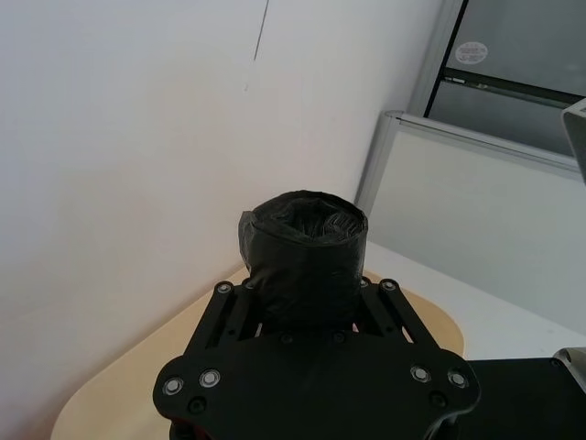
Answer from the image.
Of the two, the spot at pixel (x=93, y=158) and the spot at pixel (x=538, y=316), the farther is the spot at pixel (x=538, y=316).
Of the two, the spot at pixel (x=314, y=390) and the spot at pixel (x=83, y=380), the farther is the spot at pixel (x=83, y=380).
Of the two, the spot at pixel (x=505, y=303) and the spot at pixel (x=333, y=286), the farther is the spot at pixel (x=505, y=303).
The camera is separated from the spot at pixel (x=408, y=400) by 10.8 centimeters.
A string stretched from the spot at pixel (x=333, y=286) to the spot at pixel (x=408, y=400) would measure 4.5 centimeters.
